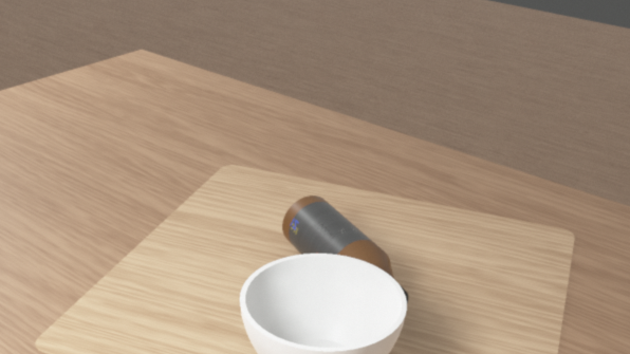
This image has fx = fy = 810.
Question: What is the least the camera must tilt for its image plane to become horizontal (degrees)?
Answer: approx. 63 deg

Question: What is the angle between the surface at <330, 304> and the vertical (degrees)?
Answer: approx. 27 deg

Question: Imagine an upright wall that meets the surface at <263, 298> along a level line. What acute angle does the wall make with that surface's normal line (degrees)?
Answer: approx. 72 deg

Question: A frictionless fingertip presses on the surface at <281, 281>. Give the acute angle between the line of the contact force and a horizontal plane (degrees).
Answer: approx. 14 deg

